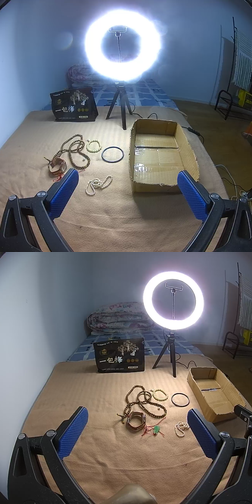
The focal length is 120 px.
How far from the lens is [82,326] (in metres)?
1.057

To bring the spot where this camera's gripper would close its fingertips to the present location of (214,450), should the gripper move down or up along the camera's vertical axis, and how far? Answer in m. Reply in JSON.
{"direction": "down", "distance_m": 0.019}

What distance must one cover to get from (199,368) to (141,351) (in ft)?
0.937

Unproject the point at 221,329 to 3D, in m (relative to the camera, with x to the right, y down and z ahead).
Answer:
(1.757, -0.899, 1.569)

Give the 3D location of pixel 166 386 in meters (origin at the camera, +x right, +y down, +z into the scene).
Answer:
(0.171, 0.038, 0.479)

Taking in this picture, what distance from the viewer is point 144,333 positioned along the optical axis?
1.173m

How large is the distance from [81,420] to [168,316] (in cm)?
50.4

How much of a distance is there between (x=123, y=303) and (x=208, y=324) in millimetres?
1532

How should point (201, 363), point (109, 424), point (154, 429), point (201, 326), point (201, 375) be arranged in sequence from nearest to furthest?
point (154, 429) < point (109, 424) < point (201, 375) < point (201, 363) < point (201, 326)

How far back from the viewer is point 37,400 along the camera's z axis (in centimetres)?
43.8

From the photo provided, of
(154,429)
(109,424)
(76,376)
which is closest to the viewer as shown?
(154,429)

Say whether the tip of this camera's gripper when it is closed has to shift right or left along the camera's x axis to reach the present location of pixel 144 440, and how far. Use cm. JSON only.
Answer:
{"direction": "right", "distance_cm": 3.9}

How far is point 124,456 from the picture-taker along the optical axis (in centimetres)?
26.7

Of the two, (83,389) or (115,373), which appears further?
(115,373)

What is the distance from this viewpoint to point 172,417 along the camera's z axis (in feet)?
1.153

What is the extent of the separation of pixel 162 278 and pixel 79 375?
23.00 inches

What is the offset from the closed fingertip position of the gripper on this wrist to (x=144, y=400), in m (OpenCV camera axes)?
(0.055, 0.052, 0.297)

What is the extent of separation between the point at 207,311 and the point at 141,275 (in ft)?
4.015

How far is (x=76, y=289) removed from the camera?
0.777 metres

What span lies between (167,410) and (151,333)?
0.967 metres

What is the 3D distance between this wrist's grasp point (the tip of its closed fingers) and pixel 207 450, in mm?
88

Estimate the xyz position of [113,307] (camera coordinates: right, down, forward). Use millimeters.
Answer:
(-140, -722, 1068)

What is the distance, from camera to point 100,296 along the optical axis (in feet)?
4.245

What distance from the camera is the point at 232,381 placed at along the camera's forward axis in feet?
3.017

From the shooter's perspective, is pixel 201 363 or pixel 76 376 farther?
pixel 201 363

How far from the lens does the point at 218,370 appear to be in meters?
0.439

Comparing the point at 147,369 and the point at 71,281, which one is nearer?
the point at 147,369
